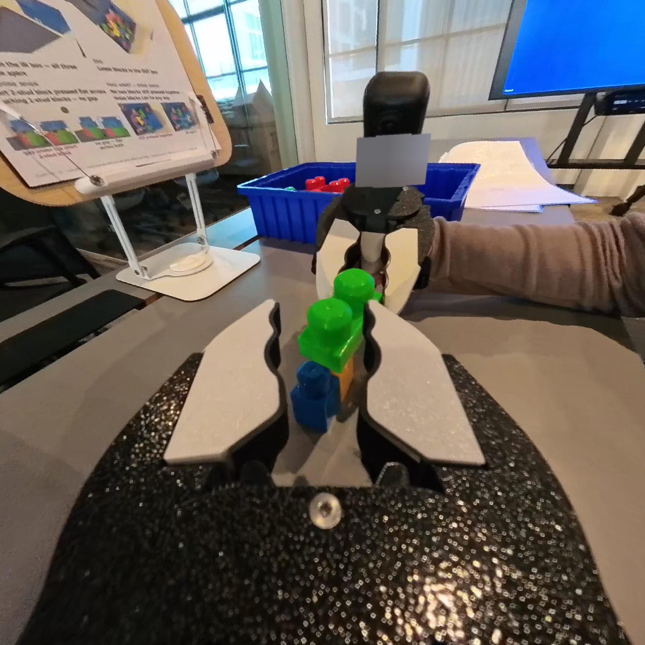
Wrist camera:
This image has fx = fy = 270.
- I want to know how far the white stand at column 188, row 275 is from the camera.
- 46.7 cm.
- Figure out whether the green two-stud block at column 330, row 335 or the spot at column 128, row 275 is nearer the camera.
- The green two-stud block at column 330, row 335.
- So how far away from us is the yellow block at column 347, row 380 in this picture?
- 25.0 cm.
- How far away does the blue block at column 314, row 401 sit from the point where this was shot?
- 21.0 cm.
- Is it the blue bin at column 279, row 206 or the grey table at column 104, row 384 that's closer to the camera?
- The grey table.
- Say the depth of the spot at column 95, row 263.
- 246.8 cm.
- What's the range from the camera to the spot at column 252, row 256?
- 51.1 cm.
- In this picture, how far from the camera is the spot at column 615, row 156?
- 264.1 cm.
